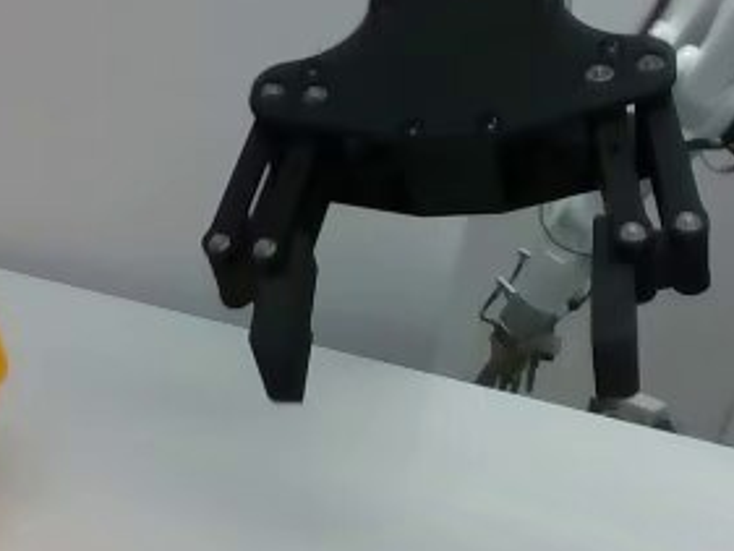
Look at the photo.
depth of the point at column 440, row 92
Approximately 40.9 centimeters.
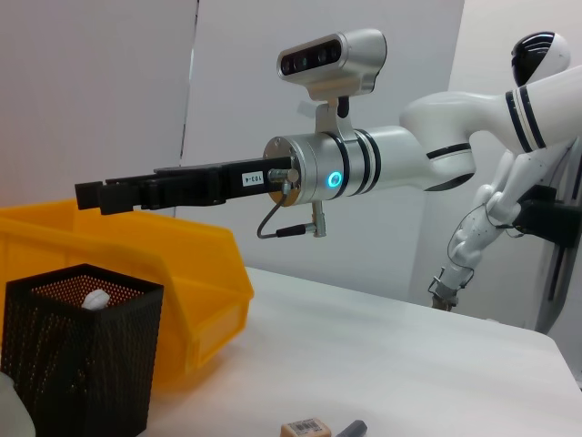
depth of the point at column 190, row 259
Approximately 56.3 centimeters.
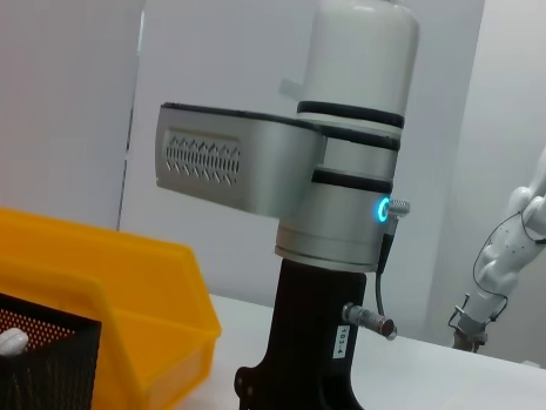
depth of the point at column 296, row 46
Approximately 84.7 centimeters.
